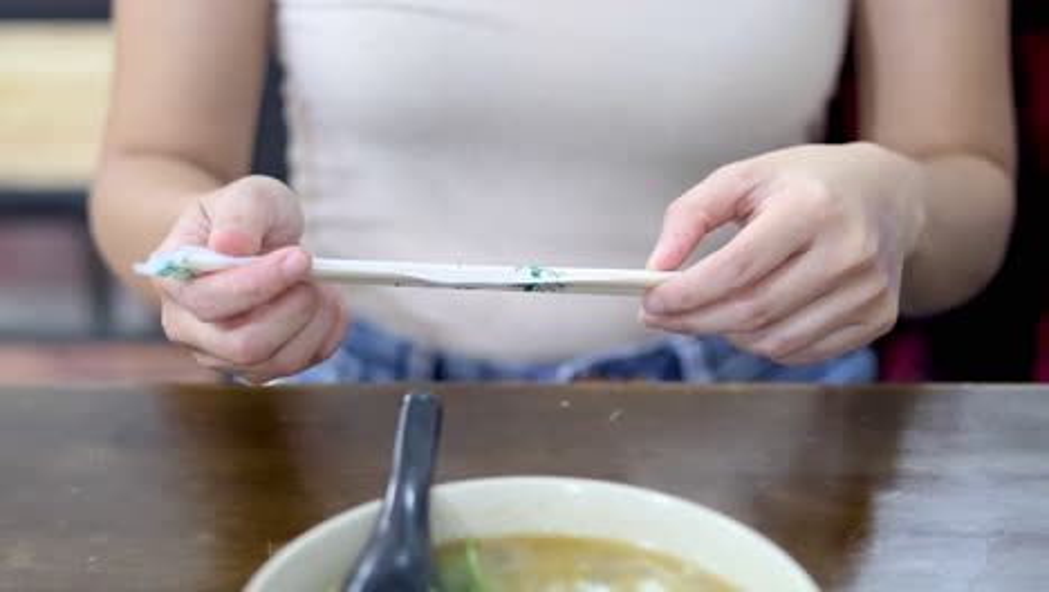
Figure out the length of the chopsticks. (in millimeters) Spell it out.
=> two hundred ten millimetres
